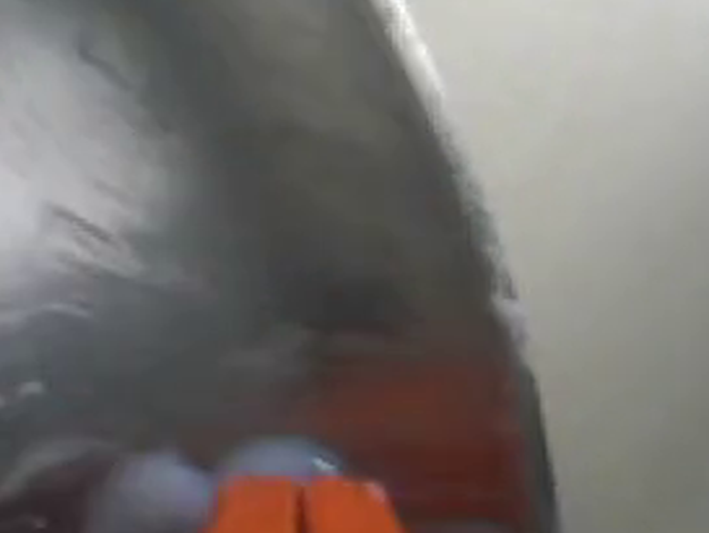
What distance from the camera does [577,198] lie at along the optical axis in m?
0.146

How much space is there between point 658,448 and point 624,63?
0.044m

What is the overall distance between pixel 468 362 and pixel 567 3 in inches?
1.71

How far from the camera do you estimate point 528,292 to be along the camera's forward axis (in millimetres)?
143

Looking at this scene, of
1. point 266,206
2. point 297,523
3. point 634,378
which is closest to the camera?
point 297,523

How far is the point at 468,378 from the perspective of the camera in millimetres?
134

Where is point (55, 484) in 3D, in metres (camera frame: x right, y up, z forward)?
(-0.028, -0.021, 0.121)

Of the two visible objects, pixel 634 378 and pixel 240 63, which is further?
pixel 634 378

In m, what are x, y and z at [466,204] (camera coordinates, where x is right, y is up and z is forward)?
(0.012, 0.007, 0.134)

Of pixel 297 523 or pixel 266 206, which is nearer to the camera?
pixel 297 523

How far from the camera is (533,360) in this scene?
0.469 feet

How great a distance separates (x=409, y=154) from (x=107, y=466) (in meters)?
0.044

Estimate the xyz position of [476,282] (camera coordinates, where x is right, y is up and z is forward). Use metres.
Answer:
(0.013, -0.002, 0.134)

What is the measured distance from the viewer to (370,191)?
0.131 meters

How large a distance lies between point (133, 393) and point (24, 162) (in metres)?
0.025

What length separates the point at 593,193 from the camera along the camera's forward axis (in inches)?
5.78

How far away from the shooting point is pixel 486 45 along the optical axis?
0.466 ft

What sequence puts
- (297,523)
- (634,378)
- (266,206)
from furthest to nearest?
(634,378) → (266,206) → (297,523)

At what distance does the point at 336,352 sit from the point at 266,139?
0.075 feet

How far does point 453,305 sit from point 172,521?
0.036 meters

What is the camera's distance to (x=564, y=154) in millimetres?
146

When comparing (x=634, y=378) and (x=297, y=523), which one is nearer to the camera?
(x=297, y=523)

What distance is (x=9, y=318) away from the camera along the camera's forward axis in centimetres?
11.9
